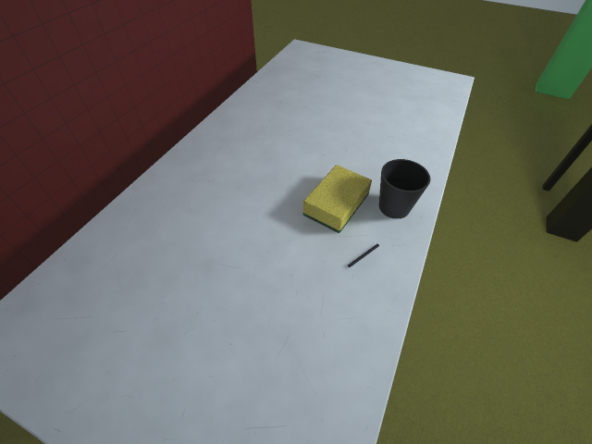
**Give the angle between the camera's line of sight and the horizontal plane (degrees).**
51

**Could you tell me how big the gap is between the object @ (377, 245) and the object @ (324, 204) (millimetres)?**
53

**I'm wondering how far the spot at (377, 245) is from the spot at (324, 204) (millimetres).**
107

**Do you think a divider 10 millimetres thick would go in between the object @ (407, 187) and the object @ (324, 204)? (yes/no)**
Yes

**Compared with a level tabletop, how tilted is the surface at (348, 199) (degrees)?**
0

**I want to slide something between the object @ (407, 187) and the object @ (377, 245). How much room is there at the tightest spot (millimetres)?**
64

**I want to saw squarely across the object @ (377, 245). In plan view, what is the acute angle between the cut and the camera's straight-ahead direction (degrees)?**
38

